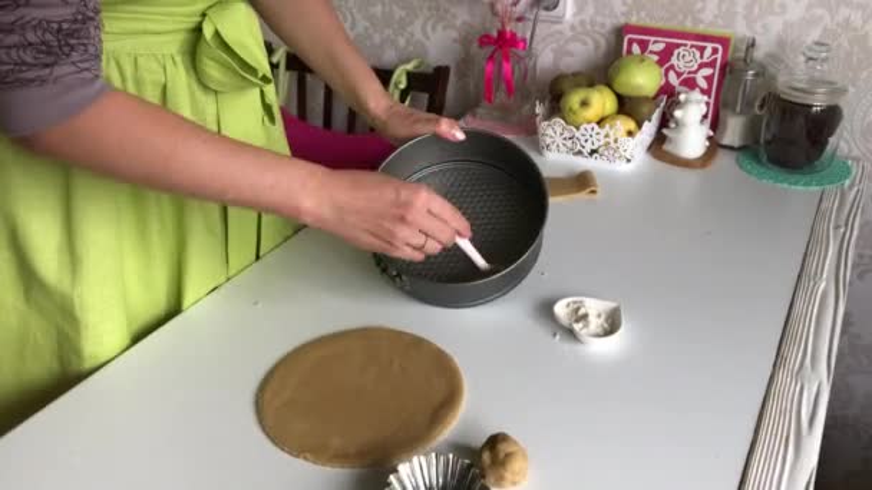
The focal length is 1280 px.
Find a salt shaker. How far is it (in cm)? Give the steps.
Location: (742, 101)
Edges: (735, 148), (752, 37)
Apparent size = sqrt((752 - 735)**2 + (148 - 37)**2) = 112 px
Physical size ~ 17.8 cm
Depth = focal length * physical size / apparent size = 1280 * 17.8 / 112 = 203.4 cm
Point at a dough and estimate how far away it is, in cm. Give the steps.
Location: (360, 399)
Edges: (257, 411), (463, 386)
Apparent size = sqrt((463 - 257)**2 + (411 - 386)**2) = 208 px
Physical size ~ 24.9 cm
Depth = focal length * physical size / apparent size = 1280 * 24.9 / 208 = 153.2 cm
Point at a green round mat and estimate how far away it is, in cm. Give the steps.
Location: (795, 176)
Edges: (739, 166), (849, 178)
Apparent size = sqrt((849 - 739)**2 + (178 - 166)**2) = 111 px
Physical size ~ 17.1 cm
Depth = focal length * physical size / apparent size = 1280 * 17.1 / 111 = 197.2 cm
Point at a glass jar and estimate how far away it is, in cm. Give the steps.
Location: (803, 115)
Edges: (789, 168), (823, 43)
Apparent size = sqrt((823 - 789)**2 + (168 - 43)**2) = 130 px
Physical size ~ 19.8 cm
Depth = focal length * physical size / apparent size = 1280 * 19.8 / 130 = 195.0 cm
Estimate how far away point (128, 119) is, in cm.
143.4
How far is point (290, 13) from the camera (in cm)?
184.6
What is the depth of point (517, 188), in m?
1.757
